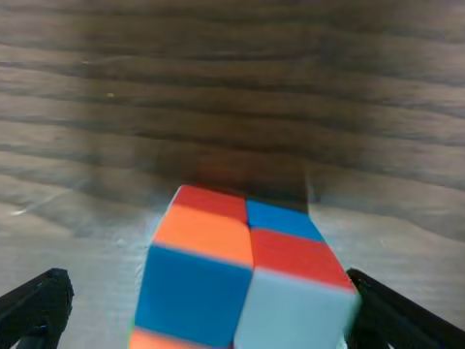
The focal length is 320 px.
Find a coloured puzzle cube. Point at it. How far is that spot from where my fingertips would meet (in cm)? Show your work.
Where the fingertips would meet: pixel (195, 287), depth ≈ 9.5 cm
Coloured puzzle cube: pixel (247, 289), depth ≈ 7.1 cm
Ahead = object depth − fingertip depth = 7.1 − 9.5 = -2.4 cm
Right of the fingertips ≈ 1.2 cm
Down from the fingertips ≈ -0.8 cm
Straight-line distance = √(ahead² + right² + down²) = √((-2.4)² + 1.2² + (-0.8)²) = 2.8 cm
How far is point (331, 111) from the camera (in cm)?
10.9
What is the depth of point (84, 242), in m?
0.131
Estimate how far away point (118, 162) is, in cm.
12.2
